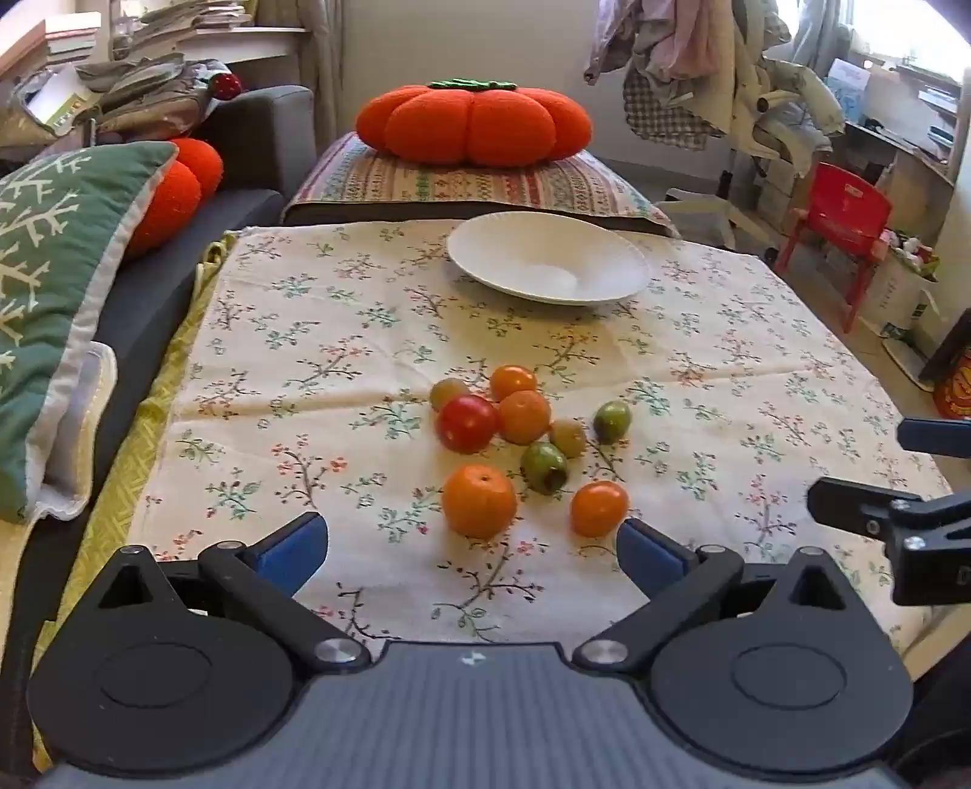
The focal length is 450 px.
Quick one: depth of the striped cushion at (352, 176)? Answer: 55.1cm.
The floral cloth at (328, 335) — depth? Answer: 38.6cm.
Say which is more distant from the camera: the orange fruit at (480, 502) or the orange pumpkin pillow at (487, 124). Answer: The orange pumpkin pillow.
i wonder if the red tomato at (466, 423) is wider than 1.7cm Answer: Yes.
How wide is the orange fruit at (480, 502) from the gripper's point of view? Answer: 4.2cm.
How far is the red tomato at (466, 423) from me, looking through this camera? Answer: 29.1cm.
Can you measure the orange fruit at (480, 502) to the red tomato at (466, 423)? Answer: 6.5cm.
